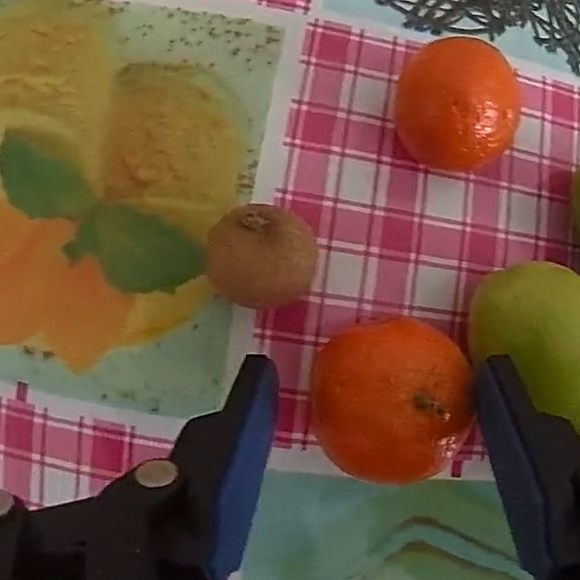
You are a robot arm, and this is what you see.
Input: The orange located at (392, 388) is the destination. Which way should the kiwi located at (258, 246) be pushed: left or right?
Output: right
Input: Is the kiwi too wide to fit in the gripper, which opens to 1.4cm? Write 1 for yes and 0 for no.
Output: 1
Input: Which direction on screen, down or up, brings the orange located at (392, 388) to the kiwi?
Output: up
